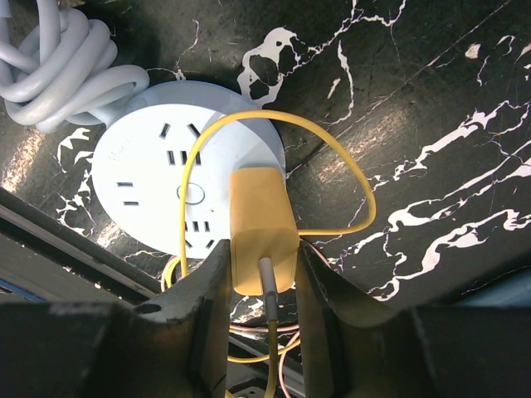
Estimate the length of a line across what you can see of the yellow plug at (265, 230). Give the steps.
Real size: about 2.6 cm
Opposite edges: (231, 232), (297, 230)
Size in pixels = sqrt((297 - 231)^2 + (232 - 230)^2) = 66 px
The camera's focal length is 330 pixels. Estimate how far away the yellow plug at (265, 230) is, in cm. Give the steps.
Depth = focal length * real size / size in pixels = 330 * 2.6 / 66 = 13.0 cm
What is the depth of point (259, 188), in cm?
14.1
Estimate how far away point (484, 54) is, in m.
0.150
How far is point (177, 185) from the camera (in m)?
0.166
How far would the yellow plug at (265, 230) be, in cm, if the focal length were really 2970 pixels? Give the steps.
Depth = focal length * real size / size in pixels = 2970 * 2.6 / 66 = 117.0 cm
